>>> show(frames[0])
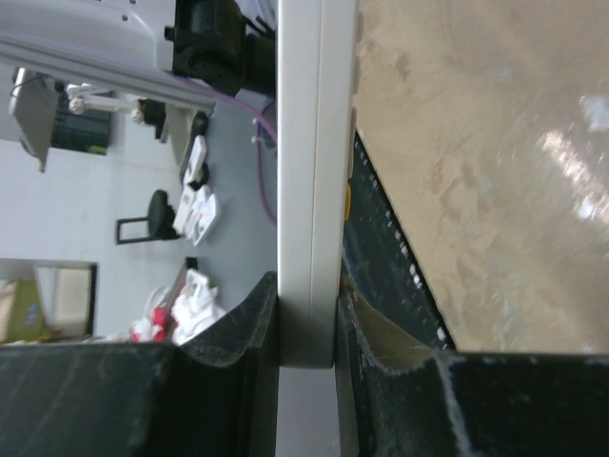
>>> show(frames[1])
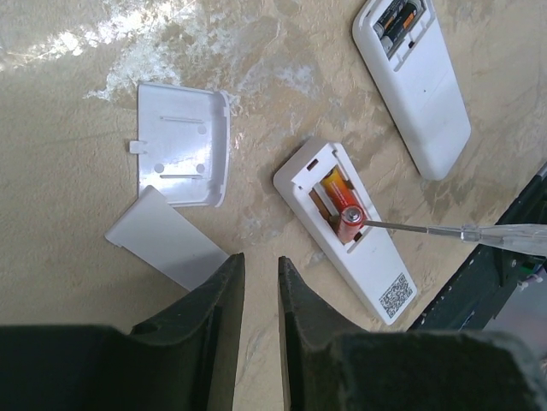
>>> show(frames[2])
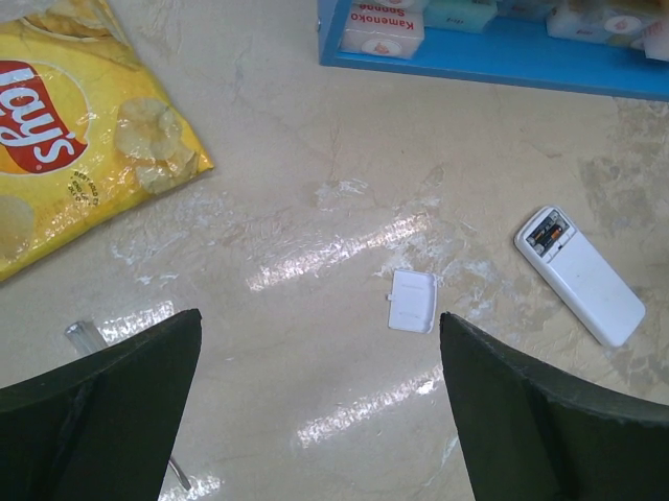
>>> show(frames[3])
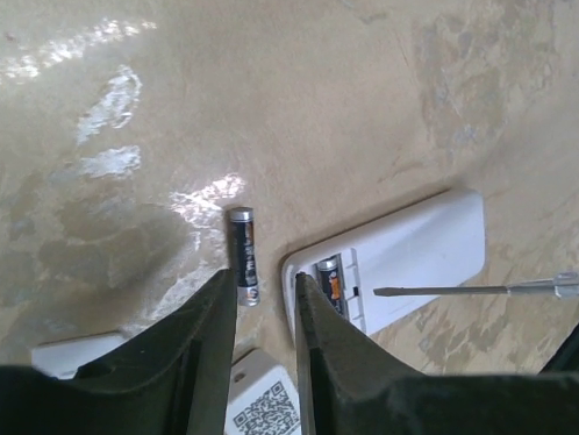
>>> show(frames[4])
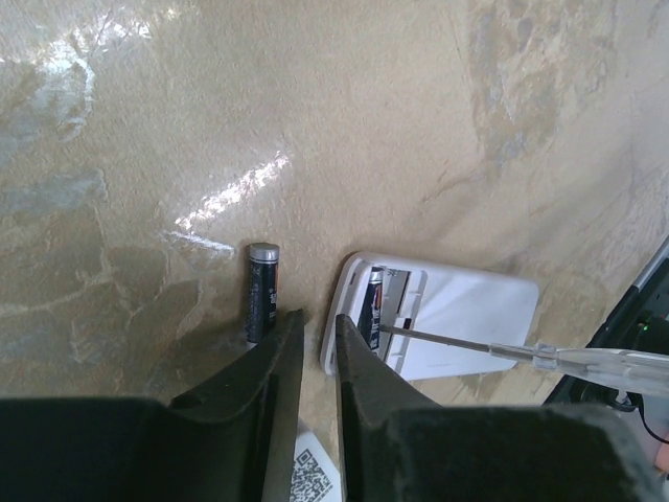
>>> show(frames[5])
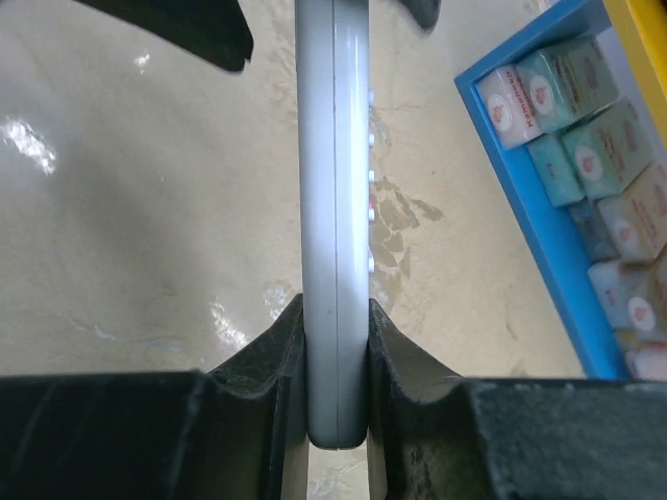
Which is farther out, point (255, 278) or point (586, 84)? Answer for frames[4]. Point (586, 84).
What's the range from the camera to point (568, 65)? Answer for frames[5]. About 35.7 centimetres.
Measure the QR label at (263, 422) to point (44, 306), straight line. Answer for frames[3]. About 10.1 centimetres.
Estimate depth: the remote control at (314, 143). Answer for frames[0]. About 9.8 centimetres.
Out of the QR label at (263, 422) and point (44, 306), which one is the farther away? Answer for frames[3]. The QR label at (263, 422).
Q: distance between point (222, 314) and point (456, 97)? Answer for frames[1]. About 22.0 centimetres.
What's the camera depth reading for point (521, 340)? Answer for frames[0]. About 20.7 centimetres.
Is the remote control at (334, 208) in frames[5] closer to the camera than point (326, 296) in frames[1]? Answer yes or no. Yes.
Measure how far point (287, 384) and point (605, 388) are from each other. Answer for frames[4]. About 38.8 centimetres.
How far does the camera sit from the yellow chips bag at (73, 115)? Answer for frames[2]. About 27.8 centimetres.
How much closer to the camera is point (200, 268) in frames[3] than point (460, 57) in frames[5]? 20.7 centimetres.
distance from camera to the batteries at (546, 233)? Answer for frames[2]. About 35.9 centimetres.
